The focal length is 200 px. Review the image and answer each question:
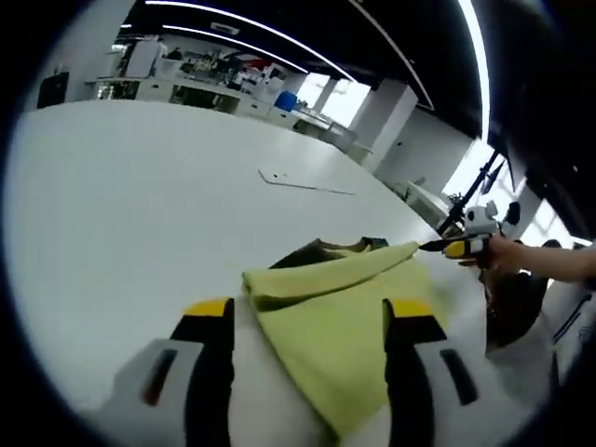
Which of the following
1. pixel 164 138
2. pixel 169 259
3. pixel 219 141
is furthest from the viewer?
pixel 219 141

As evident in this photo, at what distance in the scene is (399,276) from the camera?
303 mm

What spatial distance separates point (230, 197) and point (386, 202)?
0.585m

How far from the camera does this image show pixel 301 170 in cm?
51.3

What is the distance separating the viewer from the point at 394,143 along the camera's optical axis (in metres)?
4.785

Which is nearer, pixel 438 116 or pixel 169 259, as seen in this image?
pixel 169 259

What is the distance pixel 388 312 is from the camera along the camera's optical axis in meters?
0.091

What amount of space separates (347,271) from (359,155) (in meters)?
3.940

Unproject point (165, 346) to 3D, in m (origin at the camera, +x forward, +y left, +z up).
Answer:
(0.051, 0.058, -0.052)

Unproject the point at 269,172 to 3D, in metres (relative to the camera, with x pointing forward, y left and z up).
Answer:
(0.410, 0.081, 0.099)

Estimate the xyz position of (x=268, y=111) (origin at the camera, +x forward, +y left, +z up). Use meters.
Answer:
(2.069, 0.461, 1.282)

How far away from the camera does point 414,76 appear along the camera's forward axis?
8.835ft

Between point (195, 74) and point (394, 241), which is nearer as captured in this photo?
point (394, 241)

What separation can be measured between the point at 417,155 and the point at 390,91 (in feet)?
5.919

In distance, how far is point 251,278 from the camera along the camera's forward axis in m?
0.170

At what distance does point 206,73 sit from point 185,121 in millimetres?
3495

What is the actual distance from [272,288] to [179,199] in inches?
6.75

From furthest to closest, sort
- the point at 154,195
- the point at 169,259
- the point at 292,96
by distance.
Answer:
the point at 292,96, the point at 154,195, the point at 169,259

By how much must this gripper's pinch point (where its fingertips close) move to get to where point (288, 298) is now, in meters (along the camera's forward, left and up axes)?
(0.050, 0.015, -0.025)

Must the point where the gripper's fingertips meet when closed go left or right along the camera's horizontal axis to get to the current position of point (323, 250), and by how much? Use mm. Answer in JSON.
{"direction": "right", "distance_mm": 25}

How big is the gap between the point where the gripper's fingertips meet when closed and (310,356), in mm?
67

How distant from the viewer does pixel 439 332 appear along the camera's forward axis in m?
0.063

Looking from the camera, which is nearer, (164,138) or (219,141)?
(164,138)

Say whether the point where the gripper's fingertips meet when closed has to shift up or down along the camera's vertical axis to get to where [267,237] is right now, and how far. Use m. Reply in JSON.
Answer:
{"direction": "up", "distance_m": 0.027}

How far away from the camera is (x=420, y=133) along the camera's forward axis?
13.954 ft

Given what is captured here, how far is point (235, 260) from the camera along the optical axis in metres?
0.196
